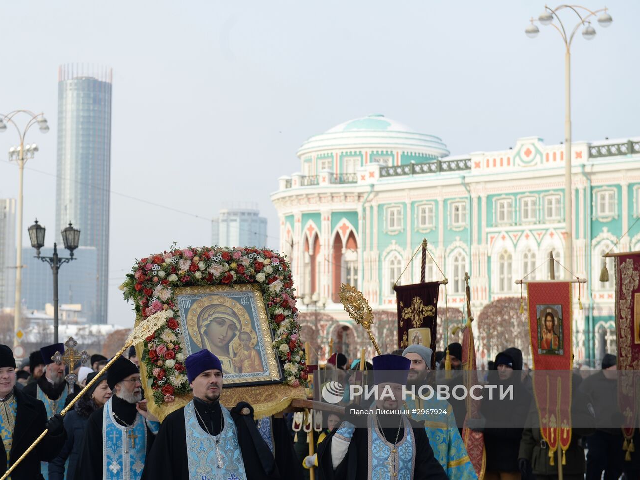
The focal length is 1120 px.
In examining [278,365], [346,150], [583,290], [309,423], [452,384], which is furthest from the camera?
[346,150]

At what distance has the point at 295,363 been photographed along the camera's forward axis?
7304mm

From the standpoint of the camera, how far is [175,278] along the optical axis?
23.4 feet

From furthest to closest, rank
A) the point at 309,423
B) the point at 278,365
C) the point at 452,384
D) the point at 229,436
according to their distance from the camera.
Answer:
the point at 452,384
the point at 309,423
the point at 278,365
the point at 229,436

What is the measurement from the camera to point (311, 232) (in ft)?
158

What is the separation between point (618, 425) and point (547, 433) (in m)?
1.35

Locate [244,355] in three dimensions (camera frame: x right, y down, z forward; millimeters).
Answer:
(-481, 739, 7142)

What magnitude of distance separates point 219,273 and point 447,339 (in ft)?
109

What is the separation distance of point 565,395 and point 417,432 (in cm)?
481

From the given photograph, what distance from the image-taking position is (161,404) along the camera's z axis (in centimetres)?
674

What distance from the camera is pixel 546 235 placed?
4240 centimetres

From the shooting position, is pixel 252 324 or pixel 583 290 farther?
pixel 583 290

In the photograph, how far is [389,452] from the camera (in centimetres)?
601

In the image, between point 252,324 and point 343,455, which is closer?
point 343,455

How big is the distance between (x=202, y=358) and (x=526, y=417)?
5.43 metres

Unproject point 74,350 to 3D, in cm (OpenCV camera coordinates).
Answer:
(-208, 93, 943)

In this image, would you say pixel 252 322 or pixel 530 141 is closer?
pixel 252 322

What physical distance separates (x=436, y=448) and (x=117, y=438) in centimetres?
191

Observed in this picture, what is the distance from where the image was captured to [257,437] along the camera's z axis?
597 cm

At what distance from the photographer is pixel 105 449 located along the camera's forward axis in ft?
21.8

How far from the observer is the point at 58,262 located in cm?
1902

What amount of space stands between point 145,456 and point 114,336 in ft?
220

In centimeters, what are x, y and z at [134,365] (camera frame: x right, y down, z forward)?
(-114, 77, 688)
